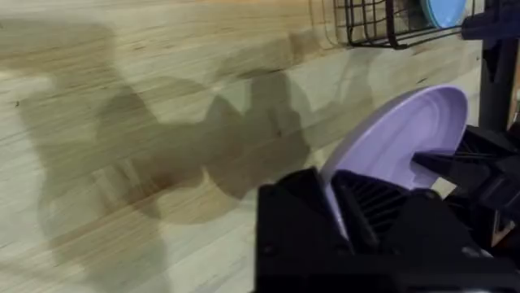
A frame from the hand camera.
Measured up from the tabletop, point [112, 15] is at 0.0 cm.
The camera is 31.2 cm above the tabletop.
